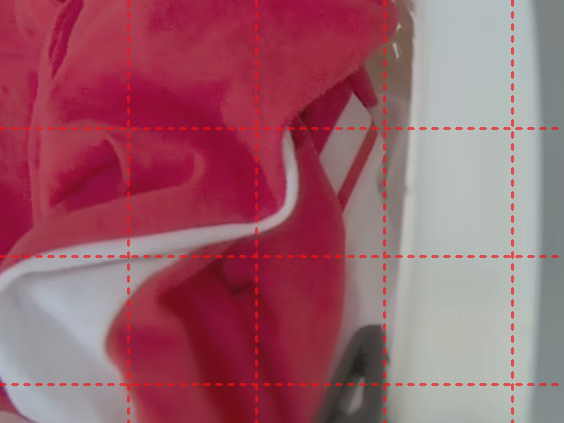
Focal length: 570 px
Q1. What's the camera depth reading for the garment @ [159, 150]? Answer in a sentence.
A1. Seen from the camera, the garment @ [159, 150] lies at a depth of 4.4 inches.

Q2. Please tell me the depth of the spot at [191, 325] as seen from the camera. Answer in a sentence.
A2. Relative to the camera, the spot at [191, 325] sits at a depth of 4.9 inches.

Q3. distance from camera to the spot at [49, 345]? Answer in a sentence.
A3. Looking through the camera, the spot at [49, 345] is about 4.7 inches away.

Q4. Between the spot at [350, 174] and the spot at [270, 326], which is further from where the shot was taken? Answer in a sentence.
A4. Of the spot at [270, 326] and the spot at [350, 174], the more distant from the viewpoint is the spot at [350, 174].

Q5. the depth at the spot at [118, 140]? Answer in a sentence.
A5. The distance between the lens and the spot at [118, 140] is 4.5 inches.

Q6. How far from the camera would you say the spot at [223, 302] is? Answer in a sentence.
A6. Relative to the camera, the spot at [223, 302] sits at a depth of 5.1 inches.

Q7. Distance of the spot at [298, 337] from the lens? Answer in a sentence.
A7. The distance between the lens and the spot at [298, 337] is 5.2 inches.

